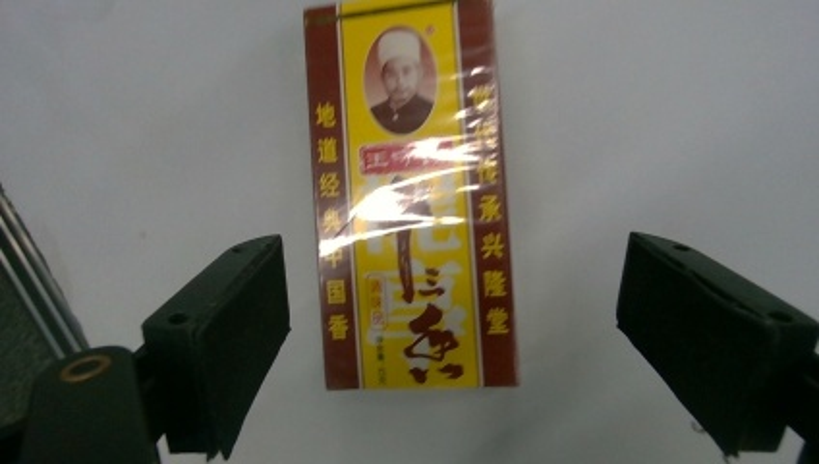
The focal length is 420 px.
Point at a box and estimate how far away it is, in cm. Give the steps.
Position in the image: (402, 70)
Endpoints: (316, 200), (505, 189)
Apparent size = √((505 - 316)² + (200 - 189)²) = 189 px
Physical size ≈ 5.7 cm
Distance = focal length × physical size / apparent size = 420 × 5.7 / 189 = 12.7 cm
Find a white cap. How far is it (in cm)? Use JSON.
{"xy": [398, 43], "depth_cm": 12.7}
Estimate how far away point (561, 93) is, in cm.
14.3
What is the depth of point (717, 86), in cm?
13.5
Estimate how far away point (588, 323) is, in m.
0.14
